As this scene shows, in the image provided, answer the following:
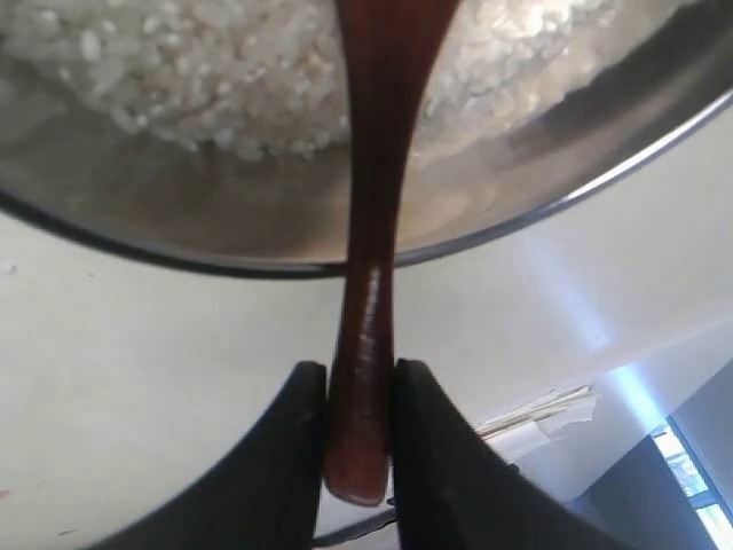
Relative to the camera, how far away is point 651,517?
2027 millimetres

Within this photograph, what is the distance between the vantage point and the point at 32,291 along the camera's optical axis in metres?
0.18

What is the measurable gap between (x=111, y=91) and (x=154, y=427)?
9.75 inches

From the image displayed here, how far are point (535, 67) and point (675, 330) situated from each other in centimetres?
43.8

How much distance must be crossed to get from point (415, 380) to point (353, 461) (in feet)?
0.06

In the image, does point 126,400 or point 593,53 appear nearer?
point 593,53

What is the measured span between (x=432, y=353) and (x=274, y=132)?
253mm

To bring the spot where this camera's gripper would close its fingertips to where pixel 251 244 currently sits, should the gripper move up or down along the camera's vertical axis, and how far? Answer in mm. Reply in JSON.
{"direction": "up", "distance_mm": 33}

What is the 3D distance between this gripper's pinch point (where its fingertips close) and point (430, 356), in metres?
0.22

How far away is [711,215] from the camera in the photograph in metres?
0.30

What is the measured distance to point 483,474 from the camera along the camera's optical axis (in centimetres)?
7.6

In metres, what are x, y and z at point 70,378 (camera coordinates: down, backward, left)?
(0.050, -0.224, 0.116)

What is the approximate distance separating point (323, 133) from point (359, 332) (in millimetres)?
36

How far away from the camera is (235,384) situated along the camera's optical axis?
0.28 metres

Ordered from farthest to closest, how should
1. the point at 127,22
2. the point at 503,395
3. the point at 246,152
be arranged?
the point at 503,395
the point at 246,152
the point at 127,22

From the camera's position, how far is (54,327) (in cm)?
19.4

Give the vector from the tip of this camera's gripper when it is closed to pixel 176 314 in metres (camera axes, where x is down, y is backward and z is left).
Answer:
(-0.008, -0.092, 0.070)

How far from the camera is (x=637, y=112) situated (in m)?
0.11

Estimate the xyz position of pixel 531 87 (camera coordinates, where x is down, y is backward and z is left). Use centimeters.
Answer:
(-3.2, -11.0, -3.2)

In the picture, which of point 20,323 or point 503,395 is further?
point 503,395

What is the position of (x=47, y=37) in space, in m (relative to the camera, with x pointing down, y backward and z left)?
(-0.026, -0.070, 0.039)

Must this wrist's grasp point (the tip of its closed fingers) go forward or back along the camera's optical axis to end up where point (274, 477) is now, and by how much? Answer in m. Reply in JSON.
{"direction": "back", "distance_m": 0.046}

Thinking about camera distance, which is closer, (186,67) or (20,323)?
(186,67)

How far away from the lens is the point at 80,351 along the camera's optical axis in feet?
0.69

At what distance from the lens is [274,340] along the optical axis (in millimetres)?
255

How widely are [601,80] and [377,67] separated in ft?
0.16

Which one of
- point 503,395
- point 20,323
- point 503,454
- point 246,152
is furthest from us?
point 503,454
